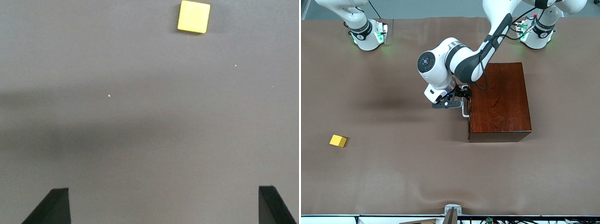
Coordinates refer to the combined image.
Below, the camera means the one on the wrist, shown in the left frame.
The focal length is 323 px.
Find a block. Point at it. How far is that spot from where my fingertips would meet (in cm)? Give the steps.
Where the fingertips would meet: at (164, 193), depth: about 16.4 cm
Block: at (194, 16), depth: about 53.9 cm
Forward = object depth - fingertip depth = 53.9 - 16.4 = 37.5 cm
Right of the fingertips: about 2.5 cm
Down from the fingertips: about -16.0 cm
Total distance = sqrt(forward^2 + right^2 + down^2) = sqrt(37.5^2 + 2.5^2 + (-16.0)^2) = 40.8 cm
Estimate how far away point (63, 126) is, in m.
0.622
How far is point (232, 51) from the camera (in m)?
0.599
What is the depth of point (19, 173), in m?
0.637
